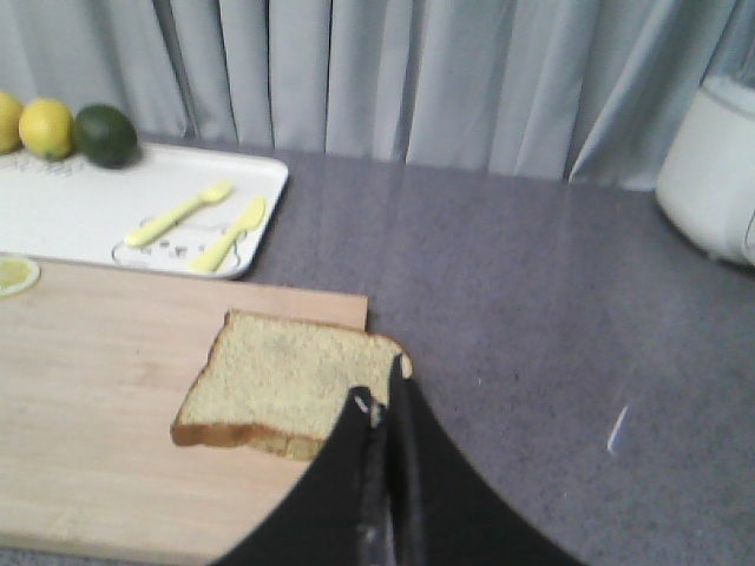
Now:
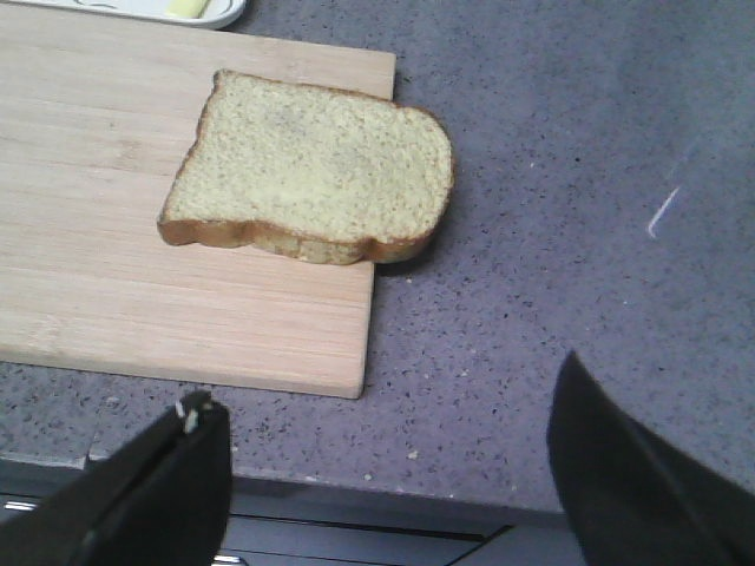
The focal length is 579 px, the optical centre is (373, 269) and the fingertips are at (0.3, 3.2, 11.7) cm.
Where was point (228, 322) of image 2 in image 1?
[223, 511]
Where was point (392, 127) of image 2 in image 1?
[364, 351]
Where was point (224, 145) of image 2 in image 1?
[230, 365]
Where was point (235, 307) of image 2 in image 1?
[230, 498]
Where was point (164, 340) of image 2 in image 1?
[167, 526]
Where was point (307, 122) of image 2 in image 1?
[297, 347]
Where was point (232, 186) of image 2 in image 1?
[235, 397]
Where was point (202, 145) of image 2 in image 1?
[212, 365]
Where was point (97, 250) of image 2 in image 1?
[116, 451]
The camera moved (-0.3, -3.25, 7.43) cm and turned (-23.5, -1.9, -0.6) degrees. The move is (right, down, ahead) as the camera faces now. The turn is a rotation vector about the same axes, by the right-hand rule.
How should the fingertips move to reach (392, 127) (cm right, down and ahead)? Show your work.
Same point in image 1: (364, 351)
Lens distortion: small, but the parallax is too slight for a reliable depth
Estimated depth ≈ 32.5 cm
Right of the camera = (x − centre x) × depth / focal length = (392 − 373) × 32.5 / 579 = 1.1 cm
Down from the camera = (y − centre y) × depth / focal length = (127 − 269) × 32.5 / 579 = -8.0 cm
From the fingertips = (right, down, depth) − fingertips = (1.1, -8.0, 32.5) − (0.3, 3.2, 11.7) = (0.8, -11.2, 20.8) cm
Between the fingers? no
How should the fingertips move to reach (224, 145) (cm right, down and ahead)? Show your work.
Same point in image 1: (230, 365)
Lens distortion: small
Corrected for the turn = (230, 365) rotated by (23.5, 1.9, 0.6) degrees = (248, 122)
Parallax in x = 248 − 224 = 24 px
Pixels from centre = 248 − 373 = -125 px
Depth = (focal length × move right − pixels from centre × move ahead) / parallax = (579 × (-0.3) − (-125) × 7.43) / 24 = (-173.7 − (-928.75)) / 24 = 755.05 / 24 = 31.5 cm
Right of the camera = (x − centre x) × depth / focal length = (224 − 373) × 31.5 / 579 = -8.1 cm
Down from the camera = (y − centre y) × depth / focal length = (145 − 269) × 31.5 / 579 = -6.7 cm
From the fingertips = (right, down, depth) − fingertips = (-8.1, -6.7, 31.5) − (0.3, 3.2, 11.7) = (-8.4, -9.9, 19.8) cm
Between the fingers? no
